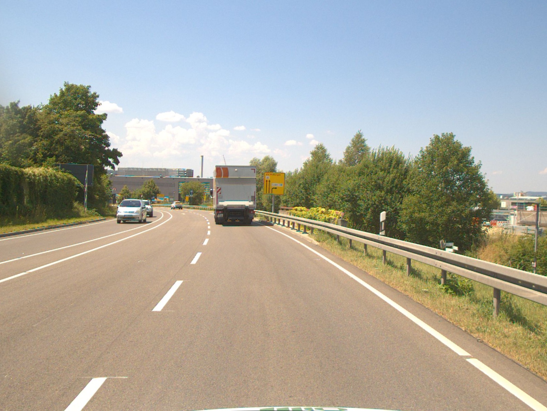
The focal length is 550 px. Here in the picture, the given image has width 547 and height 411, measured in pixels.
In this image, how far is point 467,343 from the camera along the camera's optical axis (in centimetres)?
612

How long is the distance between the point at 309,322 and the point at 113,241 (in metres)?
14.3

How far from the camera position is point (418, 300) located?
864cm

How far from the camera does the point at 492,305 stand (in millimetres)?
7465

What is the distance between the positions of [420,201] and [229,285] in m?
31.8

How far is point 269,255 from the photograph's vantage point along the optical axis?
1560 cm

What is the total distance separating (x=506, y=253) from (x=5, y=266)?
85.6 feet

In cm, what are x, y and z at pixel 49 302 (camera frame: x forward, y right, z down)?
(817, -331, 137)

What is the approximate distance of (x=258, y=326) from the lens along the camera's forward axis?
22.5ft

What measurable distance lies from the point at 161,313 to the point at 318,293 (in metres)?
2.90

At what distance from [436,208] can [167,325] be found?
32110 mm

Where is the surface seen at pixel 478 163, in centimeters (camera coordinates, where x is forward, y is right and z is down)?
(3785, 1406, -273)

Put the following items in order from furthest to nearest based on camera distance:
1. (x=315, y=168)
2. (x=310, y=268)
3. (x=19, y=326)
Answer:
(x=315, y=168) > (x=310, y=268) > (x=19, y=326)

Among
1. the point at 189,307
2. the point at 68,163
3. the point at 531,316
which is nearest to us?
the point at 531,316

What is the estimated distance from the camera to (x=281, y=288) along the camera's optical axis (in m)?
9.67

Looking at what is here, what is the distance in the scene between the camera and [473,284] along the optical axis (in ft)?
29.9

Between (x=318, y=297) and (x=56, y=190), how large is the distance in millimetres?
34737

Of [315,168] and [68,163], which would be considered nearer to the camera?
[68,163]

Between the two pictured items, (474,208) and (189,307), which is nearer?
(189,307)

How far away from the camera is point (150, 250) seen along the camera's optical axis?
1675 cm

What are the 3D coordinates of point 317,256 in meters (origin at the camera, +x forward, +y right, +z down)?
(15.33, 1.21, 1.35)

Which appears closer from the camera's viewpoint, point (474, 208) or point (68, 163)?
point (474, 208)

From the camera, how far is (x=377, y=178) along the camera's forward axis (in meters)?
46.4
